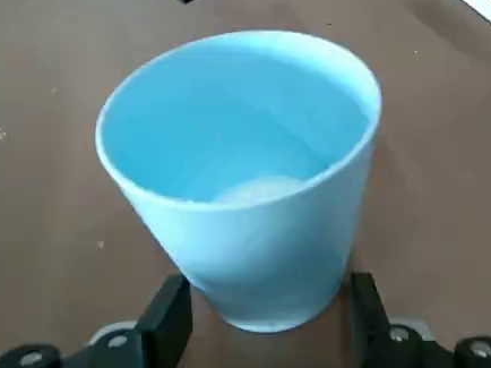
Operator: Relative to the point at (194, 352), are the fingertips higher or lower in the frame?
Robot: higher
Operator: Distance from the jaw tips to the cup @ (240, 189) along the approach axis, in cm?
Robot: about 2.5 centimetres
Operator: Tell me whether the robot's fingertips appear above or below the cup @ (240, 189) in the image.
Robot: below
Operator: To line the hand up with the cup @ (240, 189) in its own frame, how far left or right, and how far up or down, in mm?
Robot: left: 14 millimetres, up: 30 millimetres
